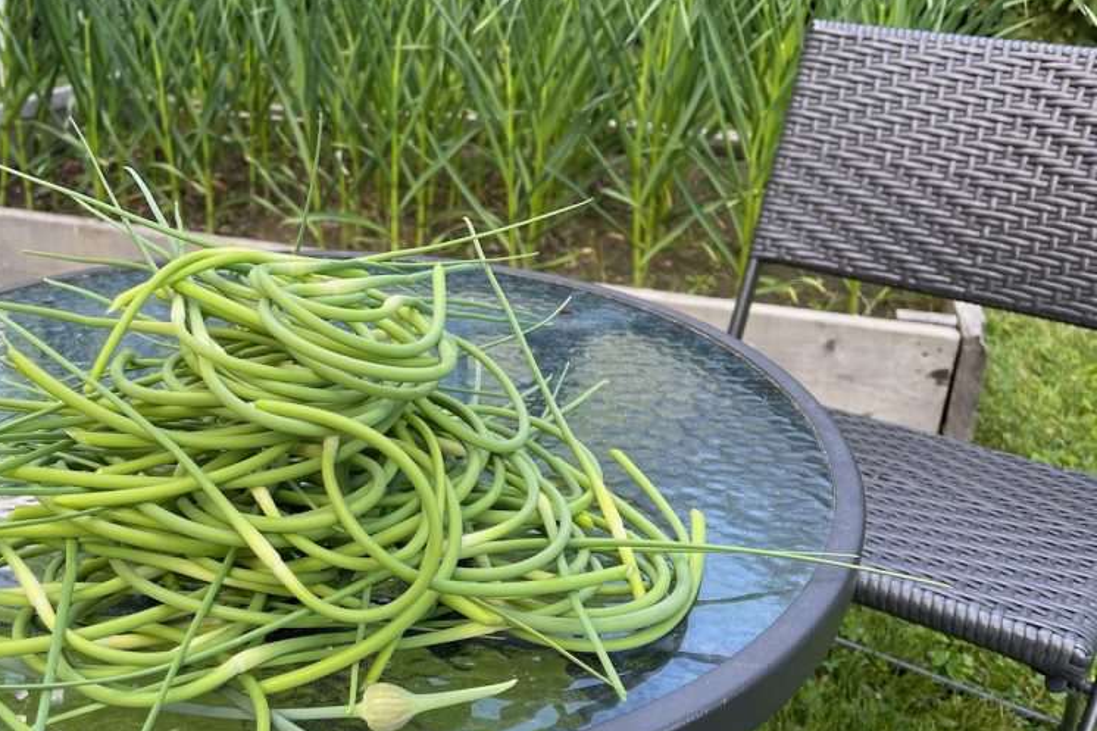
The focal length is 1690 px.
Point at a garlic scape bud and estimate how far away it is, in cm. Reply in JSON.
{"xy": [409, 705], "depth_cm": 78.5}
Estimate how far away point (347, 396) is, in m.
0.80
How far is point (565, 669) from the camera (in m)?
0.82
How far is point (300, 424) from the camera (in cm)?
79.2
